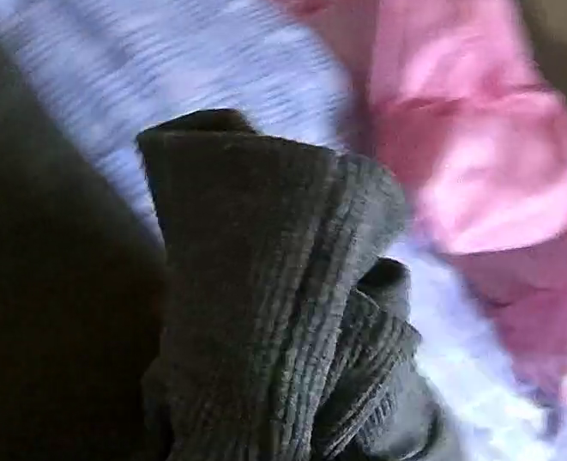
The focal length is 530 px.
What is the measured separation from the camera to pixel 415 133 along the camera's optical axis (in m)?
0.468

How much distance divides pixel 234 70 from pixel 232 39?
4.7cm

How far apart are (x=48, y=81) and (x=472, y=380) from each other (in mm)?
367

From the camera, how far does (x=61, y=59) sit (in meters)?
0.283

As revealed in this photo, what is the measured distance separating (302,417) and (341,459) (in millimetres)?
13

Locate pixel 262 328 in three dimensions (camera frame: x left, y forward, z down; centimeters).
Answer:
(0.4, 9.0, 1.7)

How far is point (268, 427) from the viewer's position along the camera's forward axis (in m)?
0.088

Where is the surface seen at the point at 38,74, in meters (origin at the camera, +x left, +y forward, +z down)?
(0.140, 0.273, -0.093)

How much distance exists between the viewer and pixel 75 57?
0.287 m

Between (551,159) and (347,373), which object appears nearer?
(347,373)

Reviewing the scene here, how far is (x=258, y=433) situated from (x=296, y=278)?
0.092ft

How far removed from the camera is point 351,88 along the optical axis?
0.510 metres

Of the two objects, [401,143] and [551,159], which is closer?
[401,143]

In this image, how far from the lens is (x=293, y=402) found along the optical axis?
0.089 m

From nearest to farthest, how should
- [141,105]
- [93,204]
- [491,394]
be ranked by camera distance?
[93,204], [141,105], [491,394]

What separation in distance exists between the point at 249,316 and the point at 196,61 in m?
0.263

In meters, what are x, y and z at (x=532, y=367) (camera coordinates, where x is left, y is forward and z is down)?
(-0.324, 0.613, 0.170)

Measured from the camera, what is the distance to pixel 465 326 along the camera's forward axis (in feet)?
1.785

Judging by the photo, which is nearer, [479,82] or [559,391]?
[479,82]

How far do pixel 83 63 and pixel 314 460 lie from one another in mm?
272

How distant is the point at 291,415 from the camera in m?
0.089

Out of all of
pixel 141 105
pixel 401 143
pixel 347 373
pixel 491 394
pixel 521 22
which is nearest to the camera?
pixel 347 373

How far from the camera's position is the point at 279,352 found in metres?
0.089
